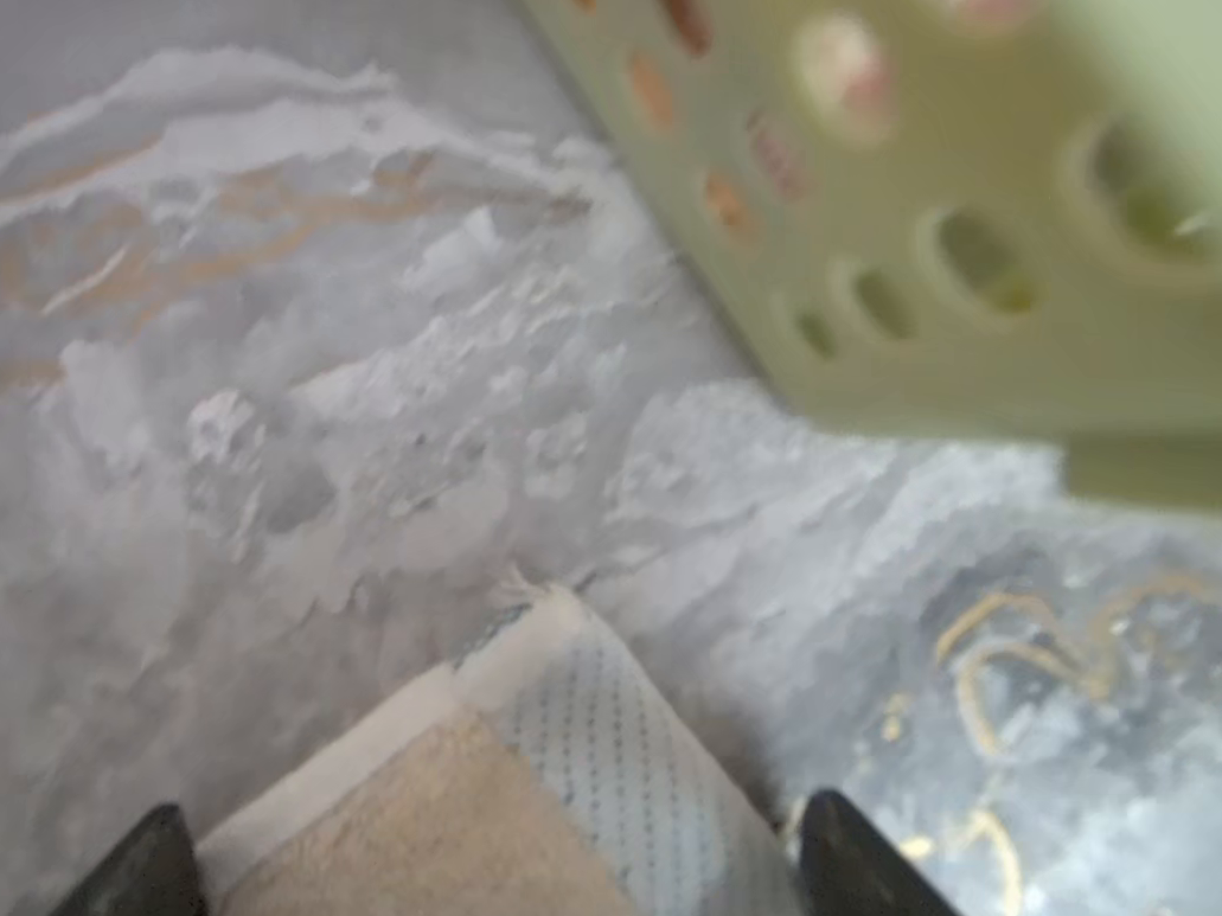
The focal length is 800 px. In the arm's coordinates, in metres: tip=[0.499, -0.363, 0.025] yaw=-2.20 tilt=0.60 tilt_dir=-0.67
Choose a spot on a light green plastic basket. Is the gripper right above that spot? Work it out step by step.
Light green plastic basket: at (935, 315)
Going straight down, the gripper lands at: (490, 832)
Error right in the picture ≈ 0.032 m
Error up in the picture ≈ 0.051 m
Picture right, in the arm's axes = (cos(yaw), sin(yaw)) = (cos(-2.20), sin(-2.20)) = (-0.589, -0.808)
Picture up, in the arm's axes = (-sin(yaw), cos(yaw)) = (0.808, -0.589)
Move = error right · picture right + error up · picture up = 0.032 · (-0.589, -0.808) + 0.051 · (0.808, -0.589) = (0.022, -0.056) m
New position = tip + move = (0.499, -0.363) + (0.022, -0.056) = (0.521, -0.419) m
Length of the move = √(0.022² + (-0.056)²) = 0.060 m
Lined up (within 0.02 m)? 0.060 ≥ 0.02, so no
